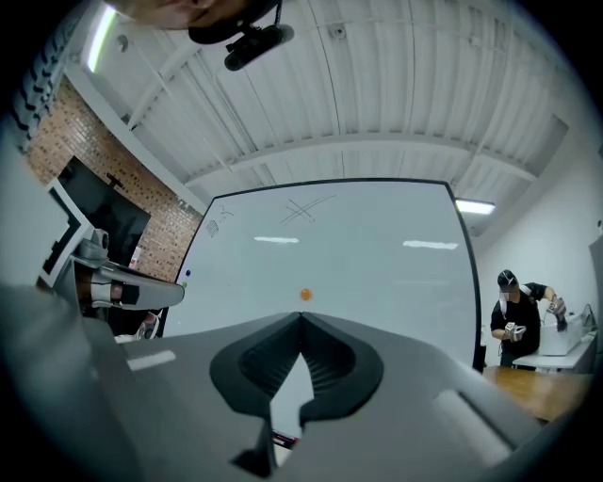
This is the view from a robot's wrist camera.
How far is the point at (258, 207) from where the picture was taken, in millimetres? The depth is 611mm.
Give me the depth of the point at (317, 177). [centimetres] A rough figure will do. Maybe 201cm.
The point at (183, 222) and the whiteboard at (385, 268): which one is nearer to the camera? The whiteboard at (385, 268), it seems.
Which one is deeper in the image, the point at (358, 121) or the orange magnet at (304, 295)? The point at (358, 121) lies farther out.
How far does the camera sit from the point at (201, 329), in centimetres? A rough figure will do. It's roughly 41cm from the lens.
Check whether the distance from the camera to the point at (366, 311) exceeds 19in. no
